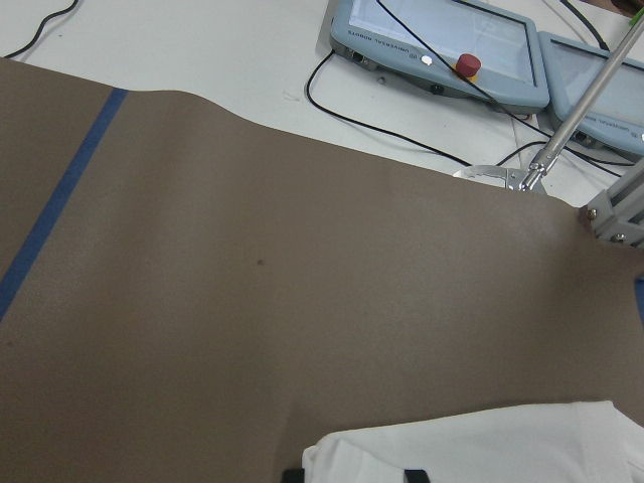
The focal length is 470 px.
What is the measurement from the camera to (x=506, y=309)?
1.001 ft

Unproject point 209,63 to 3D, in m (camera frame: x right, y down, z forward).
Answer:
(-0.128, -0.204, 0.530)

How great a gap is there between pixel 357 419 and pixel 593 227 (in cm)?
24.7

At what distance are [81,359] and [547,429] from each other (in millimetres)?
252

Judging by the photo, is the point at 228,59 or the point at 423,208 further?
the point at 228,59

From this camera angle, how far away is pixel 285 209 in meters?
0.305

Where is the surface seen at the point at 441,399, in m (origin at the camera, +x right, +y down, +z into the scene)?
(0.066, 0.086, 0.259)

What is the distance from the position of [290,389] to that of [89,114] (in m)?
0.223

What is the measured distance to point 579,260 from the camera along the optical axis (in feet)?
1.138

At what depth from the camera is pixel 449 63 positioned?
0.586 m

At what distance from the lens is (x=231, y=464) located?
8.50 inches

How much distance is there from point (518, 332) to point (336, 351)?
12.3 cm

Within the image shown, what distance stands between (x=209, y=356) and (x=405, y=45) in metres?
0.494

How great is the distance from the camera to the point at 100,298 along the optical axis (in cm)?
24.4

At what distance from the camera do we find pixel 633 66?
0.718m

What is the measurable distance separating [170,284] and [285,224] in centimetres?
8.0

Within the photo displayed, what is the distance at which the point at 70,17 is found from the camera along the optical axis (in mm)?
516

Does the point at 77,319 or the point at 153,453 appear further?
the point at 77,319

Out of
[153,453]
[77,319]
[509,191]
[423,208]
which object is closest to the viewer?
[153,453]

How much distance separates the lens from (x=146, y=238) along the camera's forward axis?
0.883ft

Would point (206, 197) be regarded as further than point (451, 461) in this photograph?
Yes

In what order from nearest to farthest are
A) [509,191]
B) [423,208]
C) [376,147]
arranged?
[423,208]
[509,191]
[376,147]

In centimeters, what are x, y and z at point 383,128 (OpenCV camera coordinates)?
(7.1, -13.4, 54.3)
